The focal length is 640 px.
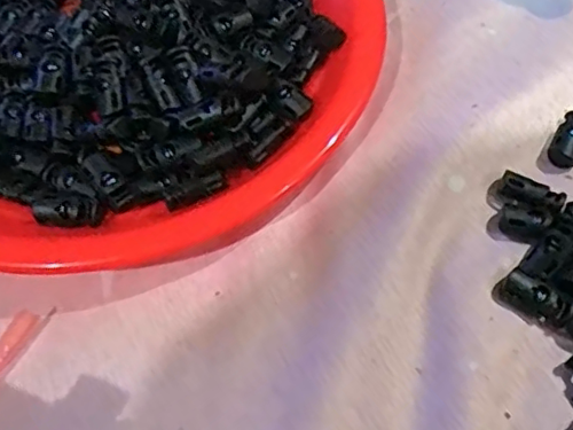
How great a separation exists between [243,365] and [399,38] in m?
0.184

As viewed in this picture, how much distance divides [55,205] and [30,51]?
0.288 feet

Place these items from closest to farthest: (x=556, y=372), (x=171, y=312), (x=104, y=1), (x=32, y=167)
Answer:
1. (x=556, y=372)
2. (x=171, y=312)
3. (x=32, y=167)
4. (x=104, y=1)

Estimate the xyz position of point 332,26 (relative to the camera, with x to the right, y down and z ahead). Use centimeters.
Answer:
(2.4, -9.6, 31.9)

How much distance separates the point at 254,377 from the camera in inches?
9.65

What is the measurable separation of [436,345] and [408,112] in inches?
4.33

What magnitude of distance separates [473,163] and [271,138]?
91mm

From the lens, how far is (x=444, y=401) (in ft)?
0.753

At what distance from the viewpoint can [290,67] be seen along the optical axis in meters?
0.306

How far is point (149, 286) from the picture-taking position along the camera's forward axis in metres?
0.271

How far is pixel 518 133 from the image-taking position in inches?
10.99

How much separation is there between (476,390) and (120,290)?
5.72 inches

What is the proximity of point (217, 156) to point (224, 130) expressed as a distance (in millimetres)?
12

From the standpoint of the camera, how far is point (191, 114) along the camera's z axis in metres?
0.281

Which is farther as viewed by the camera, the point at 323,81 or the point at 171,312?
the point at 323,81

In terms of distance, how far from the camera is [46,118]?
0.301 m

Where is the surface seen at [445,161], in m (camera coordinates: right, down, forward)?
(0.069, -0.023, 0.273)

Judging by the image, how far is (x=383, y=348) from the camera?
242mm

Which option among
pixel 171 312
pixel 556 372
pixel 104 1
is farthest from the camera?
pixel 104 1

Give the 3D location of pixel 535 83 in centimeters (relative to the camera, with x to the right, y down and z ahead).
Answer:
(11.9, -6.3, 29.1)

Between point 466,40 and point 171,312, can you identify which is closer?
point 171,312

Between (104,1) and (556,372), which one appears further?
(104,1)

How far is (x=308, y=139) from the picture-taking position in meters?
0.277
